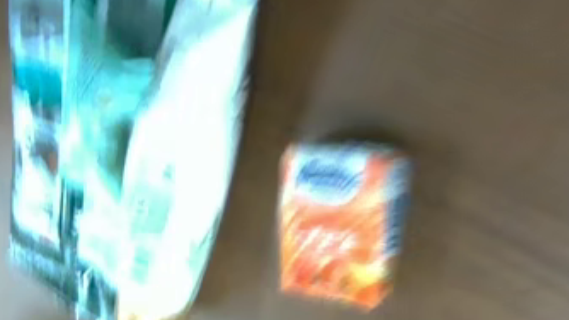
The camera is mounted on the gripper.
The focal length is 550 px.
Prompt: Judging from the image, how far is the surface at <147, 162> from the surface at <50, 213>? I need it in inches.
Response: 5.5

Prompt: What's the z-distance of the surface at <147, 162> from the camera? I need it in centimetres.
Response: 31.4

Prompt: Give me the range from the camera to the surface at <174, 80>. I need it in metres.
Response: 0.290

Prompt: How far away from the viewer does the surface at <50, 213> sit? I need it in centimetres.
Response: 40.7

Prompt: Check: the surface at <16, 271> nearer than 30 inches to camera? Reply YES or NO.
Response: YES.

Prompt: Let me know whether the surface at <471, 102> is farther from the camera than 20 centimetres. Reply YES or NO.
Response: YES.

